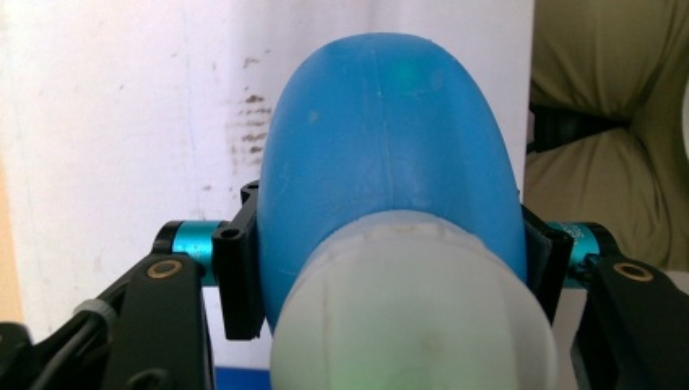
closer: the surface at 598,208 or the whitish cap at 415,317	the whitish cap at 415,317
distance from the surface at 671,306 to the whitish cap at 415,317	5.4 cm
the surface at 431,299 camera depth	6.0 cm
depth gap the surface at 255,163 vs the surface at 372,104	23.6 cm
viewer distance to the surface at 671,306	6.9 cm
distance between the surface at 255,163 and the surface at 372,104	25.2 cm
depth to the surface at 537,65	43.3 cm
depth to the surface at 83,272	36.1 cm
